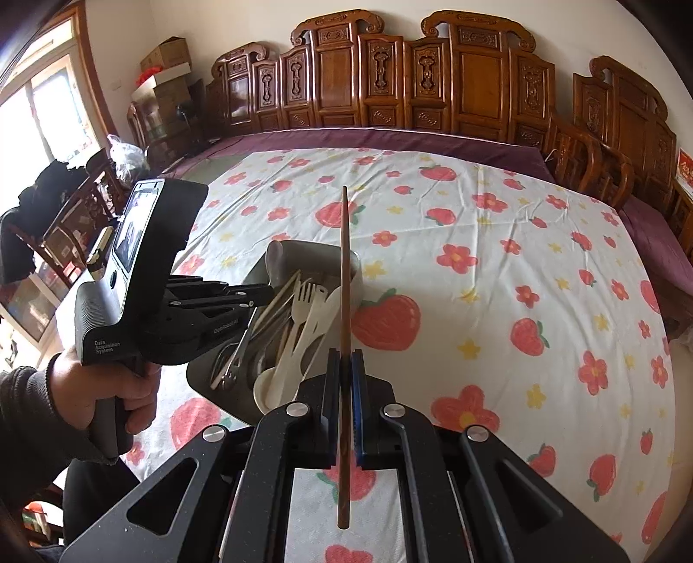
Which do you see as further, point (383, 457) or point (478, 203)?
point (478, 203)

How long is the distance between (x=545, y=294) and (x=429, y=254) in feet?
0.569

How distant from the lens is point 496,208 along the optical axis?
404mm

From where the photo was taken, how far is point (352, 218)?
0.425m

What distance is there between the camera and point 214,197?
579mm

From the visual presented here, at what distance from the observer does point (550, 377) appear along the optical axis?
21.3cm

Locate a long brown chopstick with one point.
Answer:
(344, 260)

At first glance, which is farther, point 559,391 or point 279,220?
point 279,220

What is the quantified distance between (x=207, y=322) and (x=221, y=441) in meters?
0.096

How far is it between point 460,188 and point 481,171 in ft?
0.381

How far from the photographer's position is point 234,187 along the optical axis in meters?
0.590

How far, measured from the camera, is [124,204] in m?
1.149

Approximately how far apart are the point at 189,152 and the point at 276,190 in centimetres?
141.3

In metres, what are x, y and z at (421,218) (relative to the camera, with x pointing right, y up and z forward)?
(0.122, 0.118, 0.404)

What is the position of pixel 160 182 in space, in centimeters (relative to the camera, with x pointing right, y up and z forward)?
(-10.1, 6.0, 11.1)

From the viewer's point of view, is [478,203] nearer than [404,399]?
No

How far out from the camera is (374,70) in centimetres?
93.4

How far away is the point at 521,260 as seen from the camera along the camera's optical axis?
321mm
